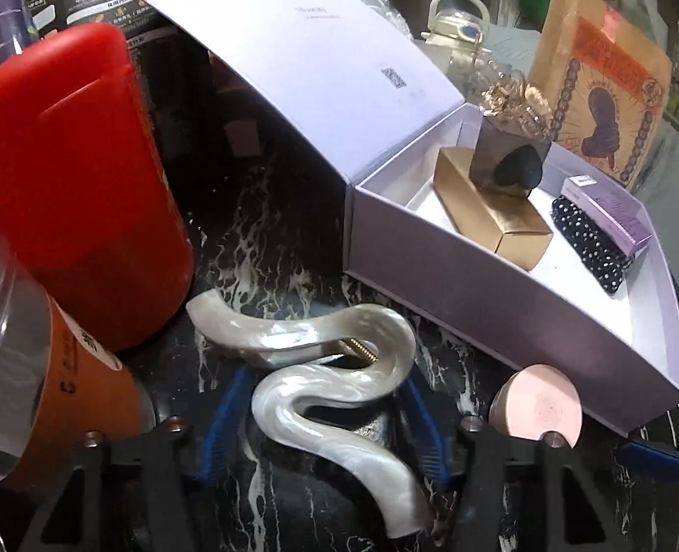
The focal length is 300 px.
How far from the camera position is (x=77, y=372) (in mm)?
66

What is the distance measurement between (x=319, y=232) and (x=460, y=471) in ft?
0.536

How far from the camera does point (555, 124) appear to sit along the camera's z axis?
0.130 m

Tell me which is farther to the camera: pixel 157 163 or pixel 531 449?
pixel 157 163

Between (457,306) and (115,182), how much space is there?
0.523 feet

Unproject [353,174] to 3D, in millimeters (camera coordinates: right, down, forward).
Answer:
(7, -47, 133)

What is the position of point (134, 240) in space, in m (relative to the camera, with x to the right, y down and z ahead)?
(-0.086, -0.016, 0.106)

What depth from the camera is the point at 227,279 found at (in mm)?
169

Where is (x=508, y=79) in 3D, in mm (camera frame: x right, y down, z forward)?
(99, -113, 126)

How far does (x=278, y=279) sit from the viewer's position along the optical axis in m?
0.171

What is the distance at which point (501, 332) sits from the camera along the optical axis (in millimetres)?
131

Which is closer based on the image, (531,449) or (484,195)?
(531,449)

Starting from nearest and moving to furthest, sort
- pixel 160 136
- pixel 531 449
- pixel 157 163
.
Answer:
1. pixel 531 449
2. pixel 157 163
3. pixel 160 136

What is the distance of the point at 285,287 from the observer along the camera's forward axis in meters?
0.168

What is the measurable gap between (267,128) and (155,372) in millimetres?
217

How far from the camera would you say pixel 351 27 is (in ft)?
0.591

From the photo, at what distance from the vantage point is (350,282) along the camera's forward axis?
0.172 metres

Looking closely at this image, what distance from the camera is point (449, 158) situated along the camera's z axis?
0.197 meters

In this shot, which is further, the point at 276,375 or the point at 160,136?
the point at 160,136

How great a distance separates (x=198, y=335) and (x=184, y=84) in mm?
187

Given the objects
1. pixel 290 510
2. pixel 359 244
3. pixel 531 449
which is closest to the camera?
pixel 531 449

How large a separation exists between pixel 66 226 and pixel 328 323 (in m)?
0.107

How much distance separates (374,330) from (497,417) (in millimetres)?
73
